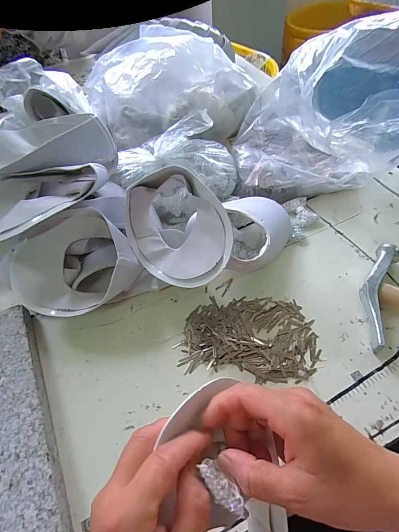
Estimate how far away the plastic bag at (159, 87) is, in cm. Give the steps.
Opposite edges: (83, 88), (258, 88)
True size ~ 31.6 cm
Size in the image = 258 - 83 = 175 px
Focal length ~ 320 px
Depth = focal length * true size / size in the image = 320 * 31.6 / 175 = 57.8 cm
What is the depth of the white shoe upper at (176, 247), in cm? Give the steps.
Opposite edges: (180, 166), (181, 287)
True size ~ 15.0 cm
Size in the image = sqrt((181 - 180)**2 + (287 - 166)**2) = 121 px
Depth = focal length * true size / size in the image = 320 * 15.0 / 121 = 39.7 cm
